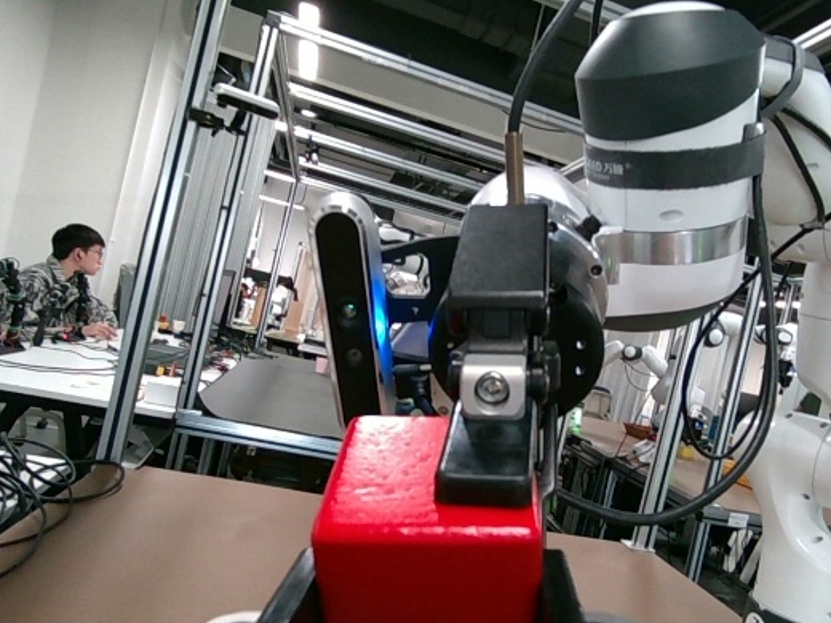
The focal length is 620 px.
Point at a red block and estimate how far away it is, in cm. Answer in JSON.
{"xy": [427, 583], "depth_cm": 12.8}
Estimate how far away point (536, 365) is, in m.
0.154
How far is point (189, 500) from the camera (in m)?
1.091
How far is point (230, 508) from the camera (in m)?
1.101
